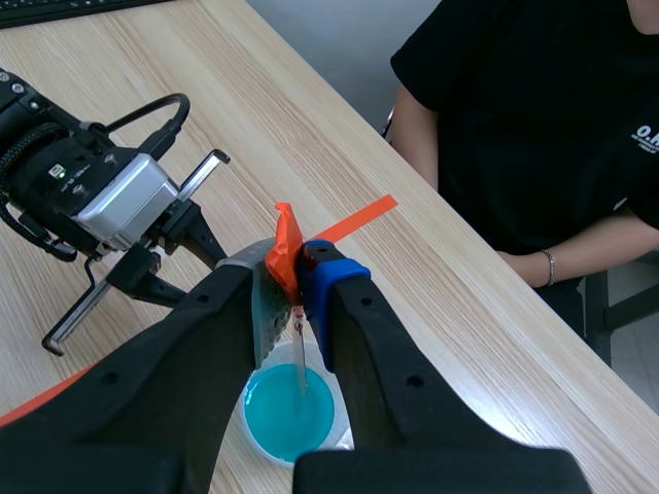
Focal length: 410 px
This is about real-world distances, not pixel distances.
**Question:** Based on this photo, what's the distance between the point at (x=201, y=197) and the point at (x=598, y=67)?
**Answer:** About 53 cm, straight-line.

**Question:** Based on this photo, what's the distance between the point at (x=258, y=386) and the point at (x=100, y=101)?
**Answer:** About 43 cm, straight-line.

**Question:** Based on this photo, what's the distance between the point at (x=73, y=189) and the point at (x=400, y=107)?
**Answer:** About 60 cm, straight-line.

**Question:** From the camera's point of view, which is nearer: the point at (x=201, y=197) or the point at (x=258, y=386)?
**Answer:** the point at (x=258, y=386)

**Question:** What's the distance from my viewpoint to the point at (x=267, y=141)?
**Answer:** 54 cm or so.

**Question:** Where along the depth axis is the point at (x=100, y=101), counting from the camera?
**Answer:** It's about 52 cm away.

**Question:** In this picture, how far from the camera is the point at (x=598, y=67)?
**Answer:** The camera is 52 cm from the point at (x=598, y=67).

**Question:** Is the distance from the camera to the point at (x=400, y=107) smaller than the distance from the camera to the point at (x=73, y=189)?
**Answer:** nope

